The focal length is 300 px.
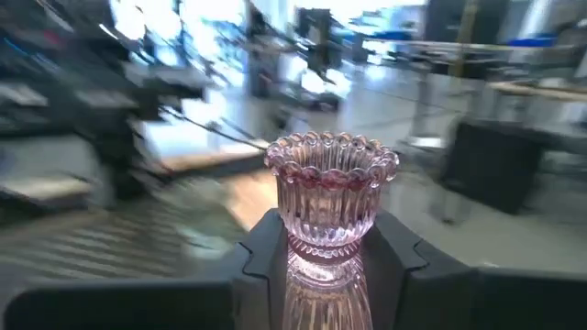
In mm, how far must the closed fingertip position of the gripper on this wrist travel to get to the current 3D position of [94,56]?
379

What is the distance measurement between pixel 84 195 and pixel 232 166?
0.30 m

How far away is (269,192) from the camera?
0.64 metres

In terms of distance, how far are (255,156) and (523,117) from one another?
262.1 centimetres

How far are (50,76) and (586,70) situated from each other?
3105 millimetres

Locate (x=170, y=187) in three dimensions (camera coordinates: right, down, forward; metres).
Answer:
(-0.255, 0.045, 0.624)

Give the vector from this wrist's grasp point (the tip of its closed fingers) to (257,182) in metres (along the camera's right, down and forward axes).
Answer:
(-0.089, 0.020, 0.571)

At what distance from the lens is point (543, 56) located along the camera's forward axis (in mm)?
2264

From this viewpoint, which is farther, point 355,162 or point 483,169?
point 483,169

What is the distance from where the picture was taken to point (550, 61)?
7.410 feet

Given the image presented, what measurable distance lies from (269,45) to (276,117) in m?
2.52

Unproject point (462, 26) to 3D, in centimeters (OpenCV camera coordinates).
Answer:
(133.5, -109.1, 230.4)

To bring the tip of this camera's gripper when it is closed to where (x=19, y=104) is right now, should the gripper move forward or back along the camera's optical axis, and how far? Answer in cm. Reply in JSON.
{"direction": "forward", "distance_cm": 19.1}

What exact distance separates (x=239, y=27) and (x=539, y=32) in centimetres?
391.7

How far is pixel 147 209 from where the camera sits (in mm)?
547

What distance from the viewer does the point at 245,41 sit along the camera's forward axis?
490.3cm

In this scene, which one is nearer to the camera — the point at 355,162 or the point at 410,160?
the point at 355,162

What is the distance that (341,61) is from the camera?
15.327 ft

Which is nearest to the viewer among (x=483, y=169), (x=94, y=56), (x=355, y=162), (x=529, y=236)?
(x=355, y=162)

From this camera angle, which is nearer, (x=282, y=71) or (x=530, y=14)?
(x=530, y=14)

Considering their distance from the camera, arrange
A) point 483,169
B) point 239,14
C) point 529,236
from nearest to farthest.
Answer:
point 529,236, point 483,169, point 239,14

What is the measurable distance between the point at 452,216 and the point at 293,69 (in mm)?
3558

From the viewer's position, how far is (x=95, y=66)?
35.2 centimetres

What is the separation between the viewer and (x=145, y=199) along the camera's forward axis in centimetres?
58.0

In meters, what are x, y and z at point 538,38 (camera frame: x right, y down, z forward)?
(1.882, -0.967, 2.247)

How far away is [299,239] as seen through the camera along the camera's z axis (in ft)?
0.29

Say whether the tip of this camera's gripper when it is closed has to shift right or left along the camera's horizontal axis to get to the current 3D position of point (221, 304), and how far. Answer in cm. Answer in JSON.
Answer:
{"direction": "left", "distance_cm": 1.9}
